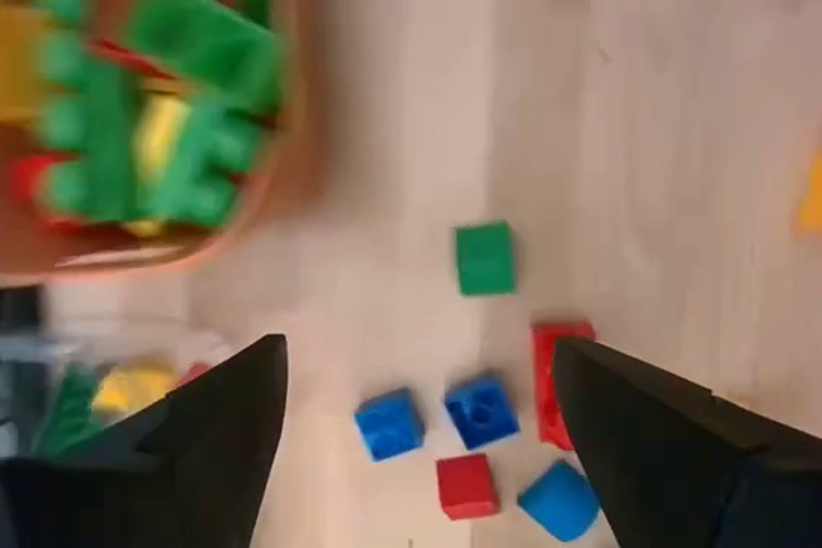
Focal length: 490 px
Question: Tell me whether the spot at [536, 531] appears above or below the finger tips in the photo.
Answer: Below

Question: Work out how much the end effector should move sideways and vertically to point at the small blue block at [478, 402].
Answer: 4.7 centimetres to the right, then 10.2 centimetres down

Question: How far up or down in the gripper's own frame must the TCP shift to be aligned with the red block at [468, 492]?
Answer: 15.6 centimetres down

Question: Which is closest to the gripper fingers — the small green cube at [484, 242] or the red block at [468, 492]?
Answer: The small green cube

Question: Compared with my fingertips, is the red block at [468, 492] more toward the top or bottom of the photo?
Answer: Bottom

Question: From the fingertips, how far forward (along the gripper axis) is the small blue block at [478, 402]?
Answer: 13.7 centimetres

